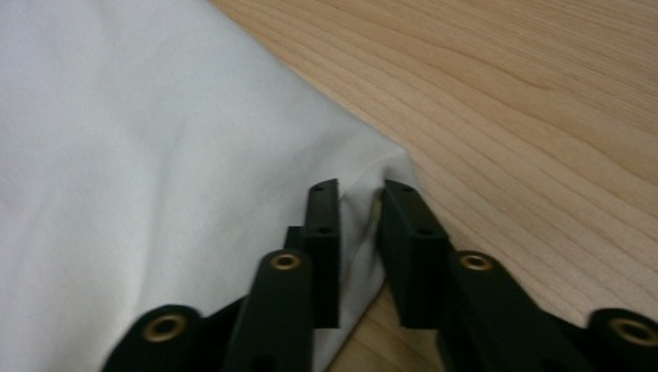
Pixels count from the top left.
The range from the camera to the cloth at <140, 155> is five inches.
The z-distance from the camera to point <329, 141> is four inches.
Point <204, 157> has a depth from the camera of four inches.
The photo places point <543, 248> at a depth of four inches.
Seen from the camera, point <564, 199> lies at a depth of four inches.
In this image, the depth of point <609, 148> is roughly five inches.
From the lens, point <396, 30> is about six inches away.
